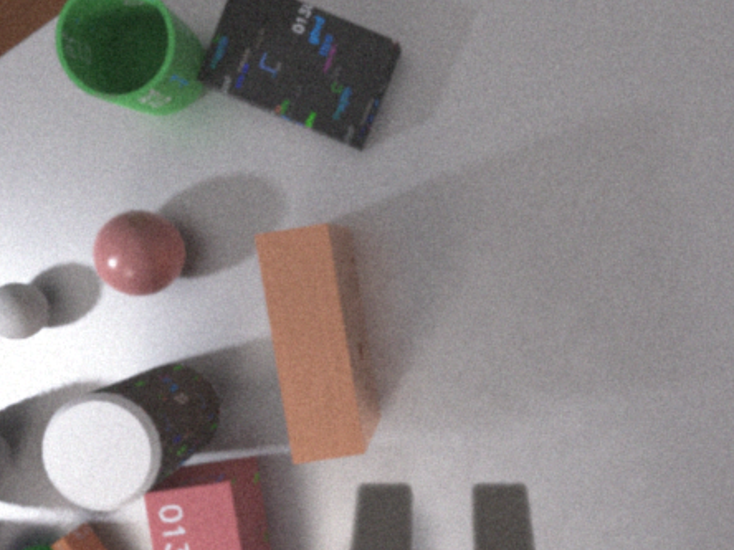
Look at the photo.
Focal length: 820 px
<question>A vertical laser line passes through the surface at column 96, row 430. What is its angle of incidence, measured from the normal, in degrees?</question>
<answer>around 0°</answer>
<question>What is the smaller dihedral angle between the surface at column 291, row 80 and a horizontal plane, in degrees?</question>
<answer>around 0°</answer>
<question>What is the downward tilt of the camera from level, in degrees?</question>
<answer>around 83°</answer>
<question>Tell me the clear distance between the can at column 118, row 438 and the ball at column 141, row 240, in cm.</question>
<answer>around 5 cm</answer>
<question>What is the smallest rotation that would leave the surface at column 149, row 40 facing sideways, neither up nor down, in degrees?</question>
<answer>around 90°</answer>
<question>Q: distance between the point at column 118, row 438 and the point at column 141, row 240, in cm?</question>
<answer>around 13 cm</answer>
